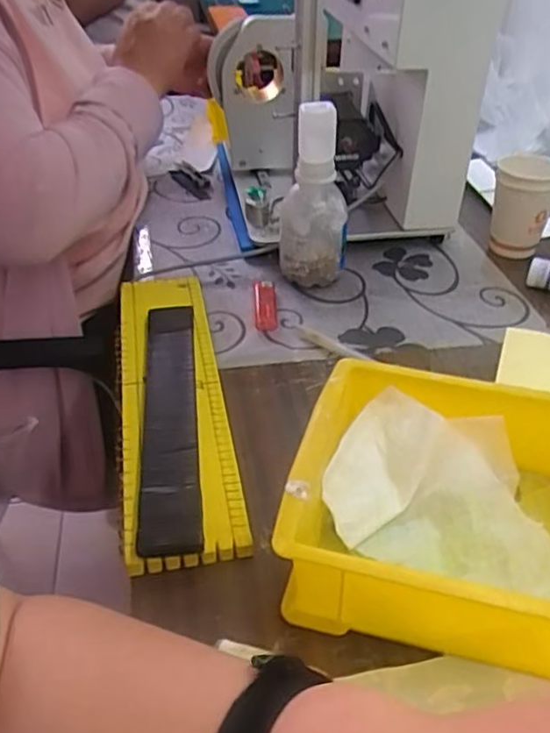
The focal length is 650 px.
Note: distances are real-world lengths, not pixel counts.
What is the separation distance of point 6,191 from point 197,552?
33.5 cm

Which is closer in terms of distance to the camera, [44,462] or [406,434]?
[406,434]

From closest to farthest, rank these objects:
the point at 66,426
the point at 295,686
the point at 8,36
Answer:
the point at 295,686
the point at 8,36
the point at 66,426

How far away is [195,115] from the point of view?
1.126m

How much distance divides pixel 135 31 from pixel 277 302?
33.9 centimetres

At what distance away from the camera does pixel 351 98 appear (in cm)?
82.8

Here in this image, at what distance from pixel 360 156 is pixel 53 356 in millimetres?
413

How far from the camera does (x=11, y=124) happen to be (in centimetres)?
54.2

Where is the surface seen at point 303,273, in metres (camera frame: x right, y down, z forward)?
(0.030, -0.095, 0.670)

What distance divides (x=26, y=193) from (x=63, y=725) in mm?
416

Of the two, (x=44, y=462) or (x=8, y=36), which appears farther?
(x=44, y=462)

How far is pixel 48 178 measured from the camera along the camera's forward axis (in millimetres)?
533

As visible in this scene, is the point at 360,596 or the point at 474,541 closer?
the point at 360,596

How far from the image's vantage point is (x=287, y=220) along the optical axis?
653 mm

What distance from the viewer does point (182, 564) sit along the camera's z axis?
1.342 ft

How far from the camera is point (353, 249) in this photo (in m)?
0.729

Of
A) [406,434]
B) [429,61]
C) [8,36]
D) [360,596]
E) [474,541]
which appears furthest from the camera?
[429,61]

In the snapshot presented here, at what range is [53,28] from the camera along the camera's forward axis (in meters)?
0.709

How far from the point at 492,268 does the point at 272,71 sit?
1.281ft

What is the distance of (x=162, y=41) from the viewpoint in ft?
2.320

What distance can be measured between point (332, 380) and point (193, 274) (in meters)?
0.307

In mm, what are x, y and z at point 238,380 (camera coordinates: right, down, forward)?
(-32, 13, 568)

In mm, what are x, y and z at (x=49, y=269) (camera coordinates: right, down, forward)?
(-238, -102, 691)
